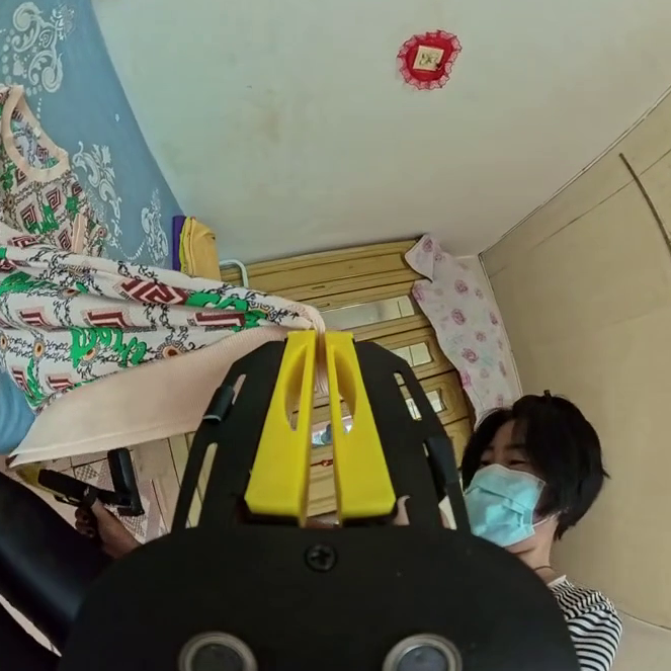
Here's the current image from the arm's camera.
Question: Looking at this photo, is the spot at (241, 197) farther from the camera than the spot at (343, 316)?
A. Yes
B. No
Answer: B

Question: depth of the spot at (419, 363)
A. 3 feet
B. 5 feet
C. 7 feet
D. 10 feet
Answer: C

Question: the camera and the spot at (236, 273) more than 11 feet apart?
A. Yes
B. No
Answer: B

